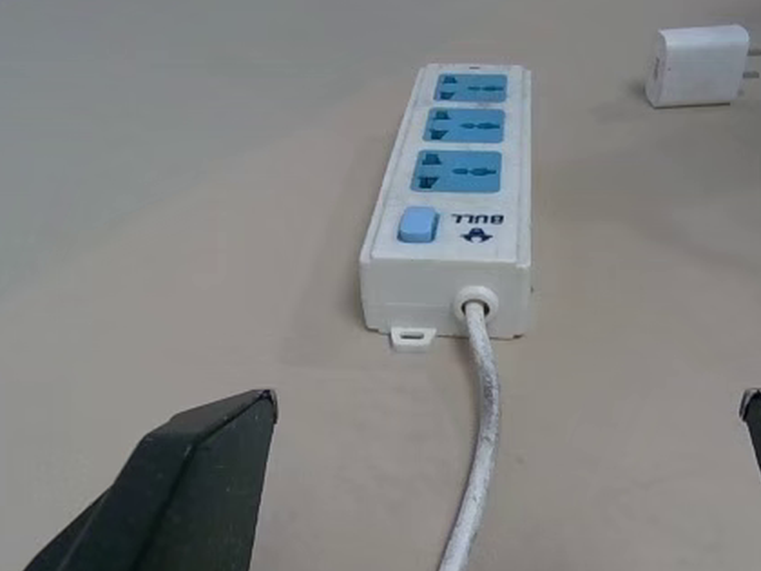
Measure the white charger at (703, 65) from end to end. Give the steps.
Physical size ≈ 4.7 cm
Edge pixels: (652, 68), (746, 63)
Size in pixels = √((746 - 652)² + (68 - 63)²) = 94 px
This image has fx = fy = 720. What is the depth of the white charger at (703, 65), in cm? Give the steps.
Depth = focal length × physical size / size in pixels = 720 × 4.7 / 94 = 36.0 cm
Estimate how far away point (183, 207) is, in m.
0.317
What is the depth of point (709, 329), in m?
0.247
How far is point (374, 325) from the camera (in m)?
0.245
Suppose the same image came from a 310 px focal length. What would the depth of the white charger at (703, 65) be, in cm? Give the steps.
Depth = focal length × physical size / size in pixels = 310 × 4.7 / 94 = 15.5 cm
